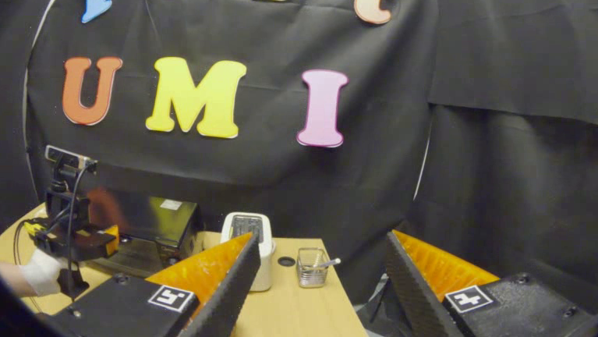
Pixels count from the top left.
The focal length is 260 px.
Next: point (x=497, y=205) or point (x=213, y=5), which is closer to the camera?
Point (x=497, y=205), I think.
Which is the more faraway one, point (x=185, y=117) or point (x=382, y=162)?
Point (x=382, y=162) is farther.
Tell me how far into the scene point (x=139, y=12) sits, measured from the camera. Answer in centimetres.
64.4 centimetres or so.
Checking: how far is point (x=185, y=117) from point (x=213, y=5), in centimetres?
49.6 centimetres
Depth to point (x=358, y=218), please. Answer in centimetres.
99.9 centimetres or so.
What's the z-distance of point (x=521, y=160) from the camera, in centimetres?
The camera is 51.3 centimetres from point (x=521, y=160).
